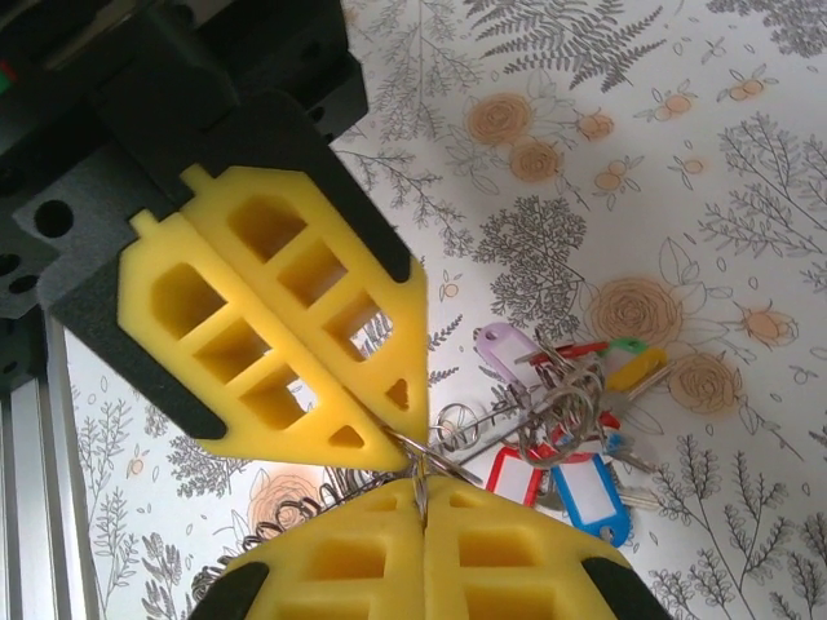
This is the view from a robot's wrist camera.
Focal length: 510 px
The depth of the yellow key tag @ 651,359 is 23 centimetres.
